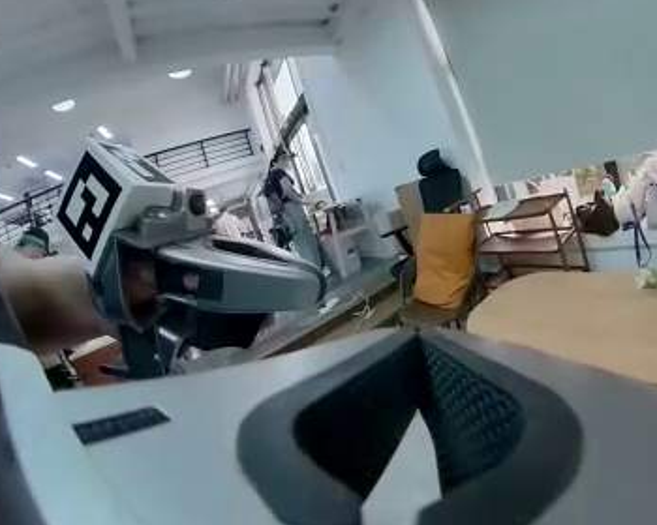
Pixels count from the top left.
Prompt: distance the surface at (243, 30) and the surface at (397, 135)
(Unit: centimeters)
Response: 179.9 cm

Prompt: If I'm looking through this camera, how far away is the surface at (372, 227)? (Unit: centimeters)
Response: 301.3 cm

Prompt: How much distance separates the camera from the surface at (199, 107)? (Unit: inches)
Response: 261.0 in

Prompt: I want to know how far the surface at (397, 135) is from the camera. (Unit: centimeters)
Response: 233.8 cm

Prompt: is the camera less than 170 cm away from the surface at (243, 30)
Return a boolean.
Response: False

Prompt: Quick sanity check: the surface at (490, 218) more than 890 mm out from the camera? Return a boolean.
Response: True

